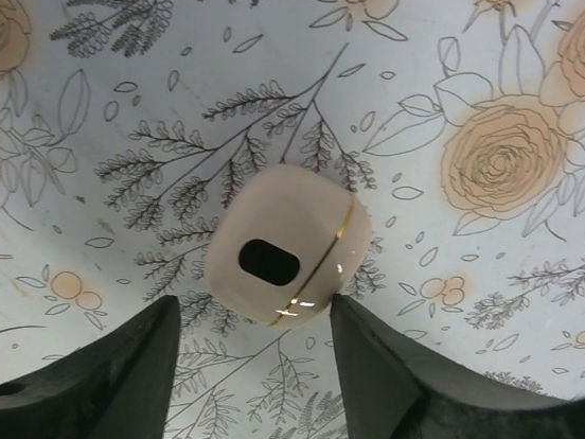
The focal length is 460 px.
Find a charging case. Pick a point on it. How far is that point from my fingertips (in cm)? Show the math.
Where the fingertips would meet: at (255, 306), depth ≈ 14.9 cm
Charging case: at (288, 245), depth ≈ 13.6 cm
Ahead = object depth - fingertip depth = 13.6 - 14.9 = -1.3 cm
Right of the fingertips ≈ 1.0 cm
Down from the fingertips ≈ -2.0 cm
Distance = √(ahead² + right² + down²) = √((-1.3)² + 1.0² + (-2.0)²) = 2.6 cm
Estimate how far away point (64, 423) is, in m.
0.063
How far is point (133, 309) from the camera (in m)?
0.177
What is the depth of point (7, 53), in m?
0.130
